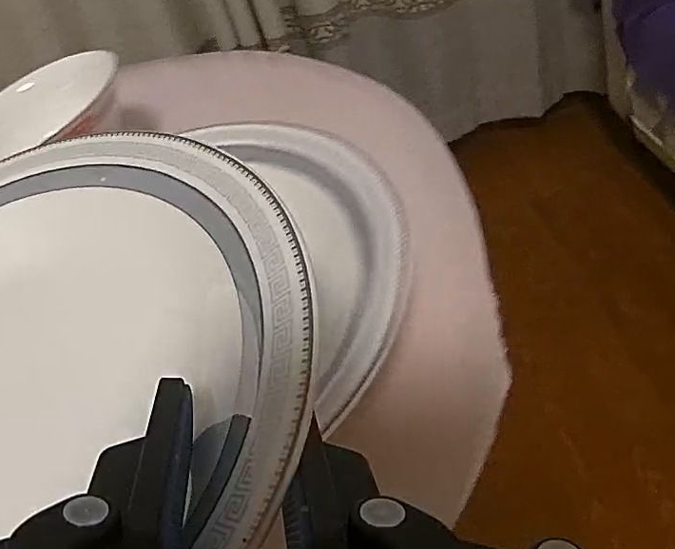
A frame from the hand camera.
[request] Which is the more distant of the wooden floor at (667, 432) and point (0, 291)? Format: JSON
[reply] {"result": "wooden floor at (667, 432)"}
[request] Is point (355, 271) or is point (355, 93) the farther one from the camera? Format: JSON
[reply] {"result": "point (355, 93)"}
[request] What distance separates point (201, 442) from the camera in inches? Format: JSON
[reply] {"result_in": 4.4}
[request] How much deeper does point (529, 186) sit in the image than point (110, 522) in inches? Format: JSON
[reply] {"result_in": 43.5}
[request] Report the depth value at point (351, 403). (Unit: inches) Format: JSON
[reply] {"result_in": 6.0}
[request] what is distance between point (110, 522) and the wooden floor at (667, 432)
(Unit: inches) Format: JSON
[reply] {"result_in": 35.0}
